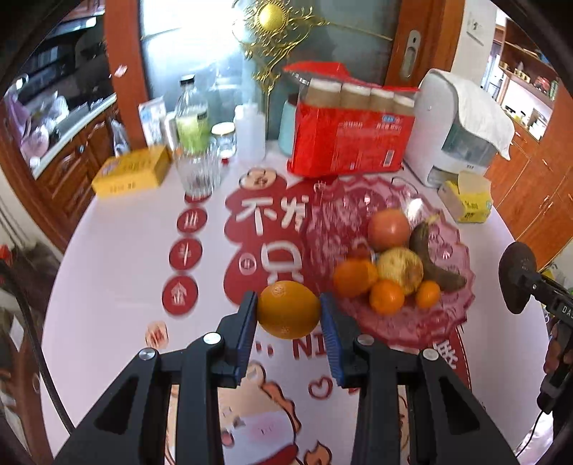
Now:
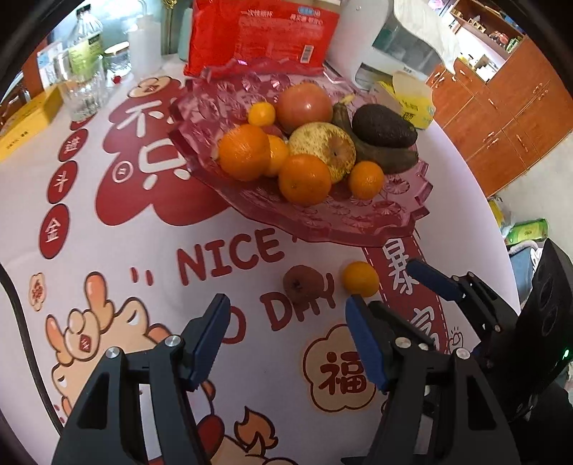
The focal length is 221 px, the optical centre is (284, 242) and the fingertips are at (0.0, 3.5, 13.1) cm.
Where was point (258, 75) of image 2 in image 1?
[355, 193]
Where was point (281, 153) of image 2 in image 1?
[373, 276]
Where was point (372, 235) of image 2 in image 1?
[423, 341]
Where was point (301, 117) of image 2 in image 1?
[387, 240]
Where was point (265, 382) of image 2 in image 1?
[335, 426]
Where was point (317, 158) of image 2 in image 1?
[396, 283]
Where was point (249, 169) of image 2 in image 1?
[353, 291]
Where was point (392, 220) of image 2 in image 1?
[439, 328]
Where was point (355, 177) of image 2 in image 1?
[420, 294]
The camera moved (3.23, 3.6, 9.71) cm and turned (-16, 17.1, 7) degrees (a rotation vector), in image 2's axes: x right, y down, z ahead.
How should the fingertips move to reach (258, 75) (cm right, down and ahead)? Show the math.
Same point in image 1: (355, 193)
Lens distortion: too large to triangulate
Estimated depth ≈ 22.3 cm
Right of the camera ≈ -3.4 cm
Down from the camera ≈ -21.6 cm
From the fingertips = (right, down, depth) - fingertips = (-3.4, -21.6, 22.3) - (0.0, 3.5, 13.1) = (-3.4, -25.1, 9.2) cm
Between the fingers? no
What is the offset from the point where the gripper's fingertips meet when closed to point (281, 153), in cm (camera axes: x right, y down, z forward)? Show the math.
Same point in image 1: (373, 276)
Lens distortion: too large to triangulate
Estimated depth ≈ 18.4 cm
Right of the camera ≈ -0.3 cm
Down from the camera ≈ -7.9 cm
From the fingertips = (right, down, depth) - fingertips = (-0.3, -7.9, 18.4) - (0.0, 3.5, 13.1) = (-0.3, -11.4, 5.3) cm
Between the fingers? no
